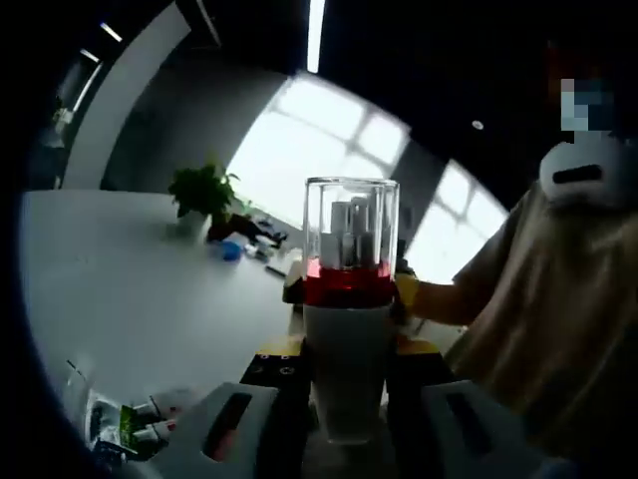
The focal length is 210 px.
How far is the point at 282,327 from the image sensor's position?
588 mm

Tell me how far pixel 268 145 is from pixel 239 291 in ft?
6.447

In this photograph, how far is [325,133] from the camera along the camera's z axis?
6.979ft

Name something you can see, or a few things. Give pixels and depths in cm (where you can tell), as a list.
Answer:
- clear plastic cap (351,228)
- green potted plant (203,190): 76.0 cm
- white table (131,288)

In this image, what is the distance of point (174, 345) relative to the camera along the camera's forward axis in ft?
0.941

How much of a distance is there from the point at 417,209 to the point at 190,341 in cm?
240.9

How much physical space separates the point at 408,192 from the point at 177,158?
2790 millimetres

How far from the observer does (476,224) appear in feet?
7.963

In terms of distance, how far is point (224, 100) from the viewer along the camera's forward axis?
1812 mm

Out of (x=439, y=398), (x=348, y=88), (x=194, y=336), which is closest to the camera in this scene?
(x=439, y=398)

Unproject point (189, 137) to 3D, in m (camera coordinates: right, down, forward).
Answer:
(-1.785, -1.290, 1.798)

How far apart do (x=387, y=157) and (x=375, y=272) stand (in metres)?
2.432

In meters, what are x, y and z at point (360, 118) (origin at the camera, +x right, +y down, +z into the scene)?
(0.239, -1.477, 2.133)

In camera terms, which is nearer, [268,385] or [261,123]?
[268,385]

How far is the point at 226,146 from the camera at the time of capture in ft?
6.376

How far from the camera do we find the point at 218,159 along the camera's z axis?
1.953 m

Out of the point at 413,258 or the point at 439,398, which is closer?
the point at 439,398

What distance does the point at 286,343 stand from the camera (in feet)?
0.313
